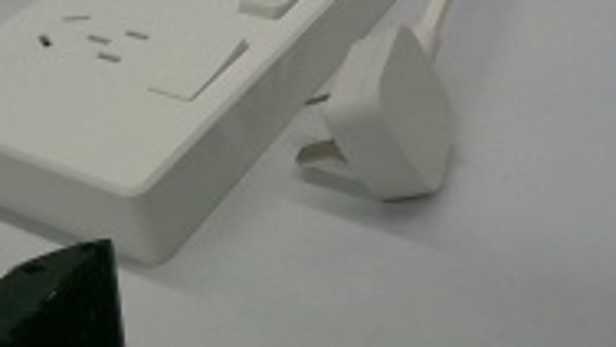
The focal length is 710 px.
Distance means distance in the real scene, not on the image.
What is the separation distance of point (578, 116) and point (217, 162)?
0.109 metres

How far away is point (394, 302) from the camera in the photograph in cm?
16.5

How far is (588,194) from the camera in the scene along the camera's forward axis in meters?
0.187

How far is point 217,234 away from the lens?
0.186 meters

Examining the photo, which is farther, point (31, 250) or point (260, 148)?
point (260, 148)

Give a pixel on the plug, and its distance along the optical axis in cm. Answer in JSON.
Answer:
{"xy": [398, 126], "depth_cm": 17.3}

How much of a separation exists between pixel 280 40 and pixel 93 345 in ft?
0.442

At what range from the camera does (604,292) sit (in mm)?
162

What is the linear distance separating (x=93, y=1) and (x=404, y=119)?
113mm

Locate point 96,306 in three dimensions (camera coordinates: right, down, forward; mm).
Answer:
(-26, 16, 89)

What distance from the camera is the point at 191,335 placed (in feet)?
0.533

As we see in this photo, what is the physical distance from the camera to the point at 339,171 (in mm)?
196

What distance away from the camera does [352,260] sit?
17.6cm

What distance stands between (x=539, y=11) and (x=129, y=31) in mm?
145

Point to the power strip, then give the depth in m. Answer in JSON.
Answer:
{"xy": [168, 60], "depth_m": 0.203}

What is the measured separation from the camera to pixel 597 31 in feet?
0.812

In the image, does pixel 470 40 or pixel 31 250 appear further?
pixel 470 40

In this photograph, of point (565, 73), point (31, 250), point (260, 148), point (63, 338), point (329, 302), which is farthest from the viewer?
point (565, 73)

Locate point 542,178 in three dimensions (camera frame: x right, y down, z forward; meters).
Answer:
(0.065, 0.001, 0.193)
